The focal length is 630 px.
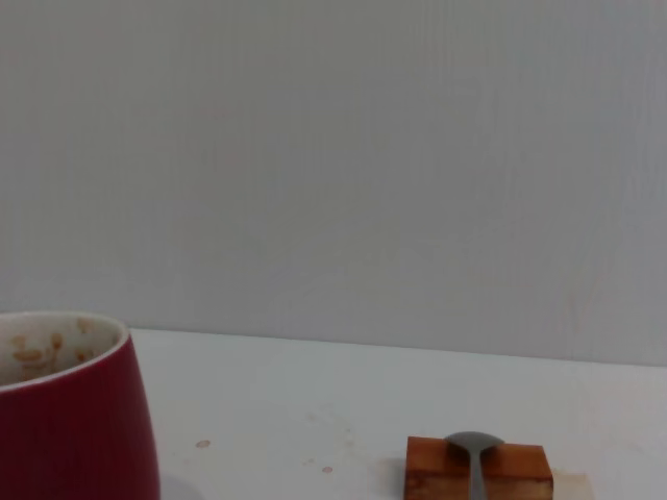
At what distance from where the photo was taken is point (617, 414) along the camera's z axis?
362mm

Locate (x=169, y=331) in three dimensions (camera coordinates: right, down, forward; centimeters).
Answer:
(-13.2, 6.2, 48.7)

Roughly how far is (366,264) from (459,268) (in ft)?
0.211

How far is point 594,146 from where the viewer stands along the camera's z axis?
15.78 inches

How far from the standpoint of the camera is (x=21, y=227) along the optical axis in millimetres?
486

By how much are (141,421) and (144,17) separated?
0.307m

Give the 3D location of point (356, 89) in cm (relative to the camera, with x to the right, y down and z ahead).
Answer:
(1.1, -10.7, 41.5)

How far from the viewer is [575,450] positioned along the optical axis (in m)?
0.323

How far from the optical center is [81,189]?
18.46 inches

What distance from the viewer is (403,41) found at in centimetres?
40.2

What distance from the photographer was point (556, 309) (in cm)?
43.1

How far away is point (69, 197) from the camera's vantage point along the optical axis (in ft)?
1.551

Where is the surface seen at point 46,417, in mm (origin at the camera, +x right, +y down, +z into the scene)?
(-84, 48, 183)

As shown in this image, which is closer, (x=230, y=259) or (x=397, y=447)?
(x=397, y=447)

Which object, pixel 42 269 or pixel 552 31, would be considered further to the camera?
pixel 42 269

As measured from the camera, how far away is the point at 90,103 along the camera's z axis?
17.71 inches

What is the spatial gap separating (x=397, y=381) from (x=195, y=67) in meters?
0.249

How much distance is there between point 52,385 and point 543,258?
1.072 ft

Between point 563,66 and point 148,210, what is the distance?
299 mm

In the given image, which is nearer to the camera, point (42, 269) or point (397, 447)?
point (397, 447)
